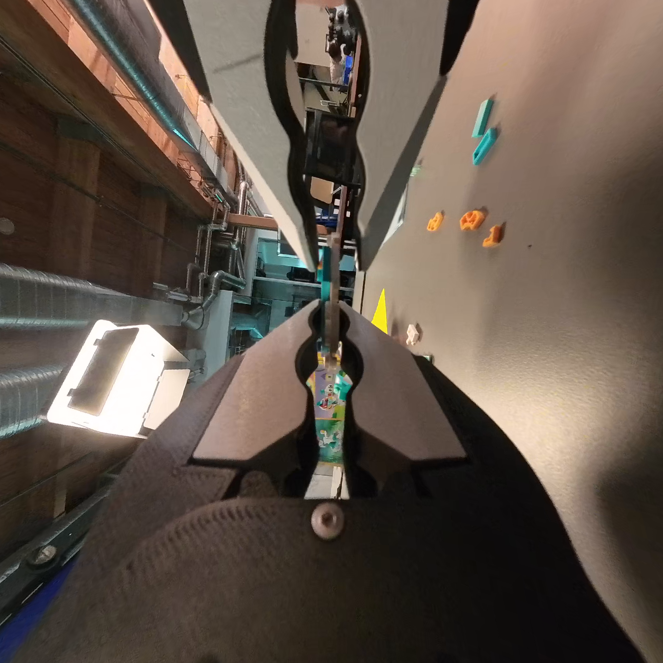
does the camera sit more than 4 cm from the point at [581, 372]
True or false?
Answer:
True
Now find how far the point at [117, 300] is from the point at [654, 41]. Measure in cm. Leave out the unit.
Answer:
362
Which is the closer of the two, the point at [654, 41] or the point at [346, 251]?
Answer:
point at [654, 41]
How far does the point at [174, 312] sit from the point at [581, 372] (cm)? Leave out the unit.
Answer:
460
